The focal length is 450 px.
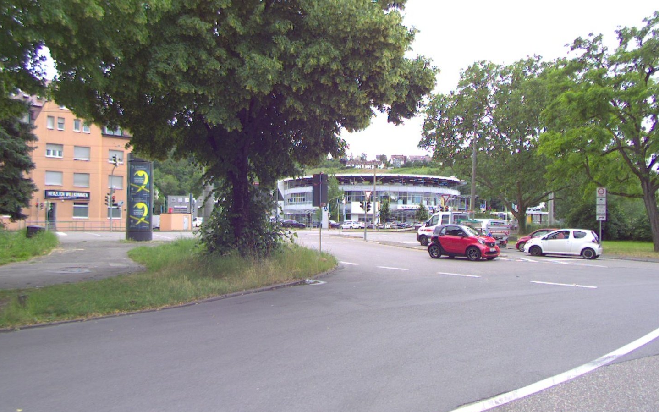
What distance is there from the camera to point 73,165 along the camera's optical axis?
53060mm

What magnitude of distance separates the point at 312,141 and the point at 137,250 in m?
8.51

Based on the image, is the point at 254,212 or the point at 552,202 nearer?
the point at 254,212

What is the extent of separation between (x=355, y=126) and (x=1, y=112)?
9415 mm

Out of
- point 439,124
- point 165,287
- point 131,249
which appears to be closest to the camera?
point 165,287

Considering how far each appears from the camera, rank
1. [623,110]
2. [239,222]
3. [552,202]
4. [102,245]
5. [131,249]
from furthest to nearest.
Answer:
[552,202] → [623,110] → [102,245] → [131,249] → [239,222]

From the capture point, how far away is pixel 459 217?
28.9 meters

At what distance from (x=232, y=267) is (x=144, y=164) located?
52.6ft

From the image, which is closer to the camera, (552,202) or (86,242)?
(86,242)

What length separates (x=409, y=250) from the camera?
22.6 meters

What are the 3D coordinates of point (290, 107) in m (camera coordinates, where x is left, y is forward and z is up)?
(0.92, 10.49, 2.20)

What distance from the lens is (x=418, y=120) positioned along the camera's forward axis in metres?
53.3

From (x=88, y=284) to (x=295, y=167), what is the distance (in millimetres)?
8629

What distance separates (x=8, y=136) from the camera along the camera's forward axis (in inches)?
818

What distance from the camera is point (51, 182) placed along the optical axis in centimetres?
5155

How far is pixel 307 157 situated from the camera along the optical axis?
16363mm

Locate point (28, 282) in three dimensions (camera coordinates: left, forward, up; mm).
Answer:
(7017, 10018, -1721)

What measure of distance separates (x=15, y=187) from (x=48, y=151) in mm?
35857

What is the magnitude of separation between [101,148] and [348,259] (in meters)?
48.4

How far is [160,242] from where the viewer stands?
20.7m

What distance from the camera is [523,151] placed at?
43.7 meters

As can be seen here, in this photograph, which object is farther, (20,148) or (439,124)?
(439,124)

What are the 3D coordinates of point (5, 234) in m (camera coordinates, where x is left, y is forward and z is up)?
(14.02, 18.61, -1.17)
